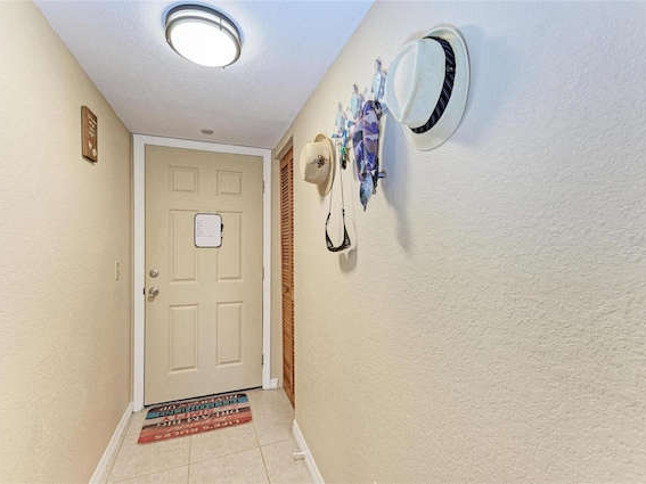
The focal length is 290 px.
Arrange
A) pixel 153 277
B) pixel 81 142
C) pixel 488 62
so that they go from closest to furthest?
pixel 488 62 → pixel 81 142 → pixel 153 277

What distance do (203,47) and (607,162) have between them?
1.23 metres

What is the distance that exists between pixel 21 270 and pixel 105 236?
2.38 feet

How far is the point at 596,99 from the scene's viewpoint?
44cm

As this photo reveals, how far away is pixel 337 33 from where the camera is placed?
3.60 ft

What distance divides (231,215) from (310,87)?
3.88ft

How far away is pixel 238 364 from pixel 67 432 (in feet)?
4.09

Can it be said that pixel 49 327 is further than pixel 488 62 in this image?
Yes

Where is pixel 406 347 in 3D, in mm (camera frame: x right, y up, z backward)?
(233, -303, -828)

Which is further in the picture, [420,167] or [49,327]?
[49,327]

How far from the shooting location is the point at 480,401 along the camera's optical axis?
24.5 inches

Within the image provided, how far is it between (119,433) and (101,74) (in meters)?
2.03

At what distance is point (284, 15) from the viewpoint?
100 cm

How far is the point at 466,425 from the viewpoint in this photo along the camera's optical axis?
25.7 inches

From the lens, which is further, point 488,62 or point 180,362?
point 180,362

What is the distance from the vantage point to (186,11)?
93 cm

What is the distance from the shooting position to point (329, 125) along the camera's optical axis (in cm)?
129

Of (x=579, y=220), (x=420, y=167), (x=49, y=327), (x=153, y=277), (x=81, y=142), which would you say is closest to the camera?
(x=579, y=220)

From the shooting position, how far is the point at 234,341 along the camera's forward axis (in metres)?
2.27

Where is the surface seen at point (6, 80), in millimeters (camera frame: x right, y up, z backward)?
(-938, 477, -787)

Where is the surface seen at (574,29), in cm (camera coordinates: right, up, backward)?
(39, 33, -47)

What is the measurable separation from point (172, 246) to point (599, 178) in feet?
7.43

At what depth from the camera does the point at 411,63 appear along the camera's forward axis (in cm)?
65
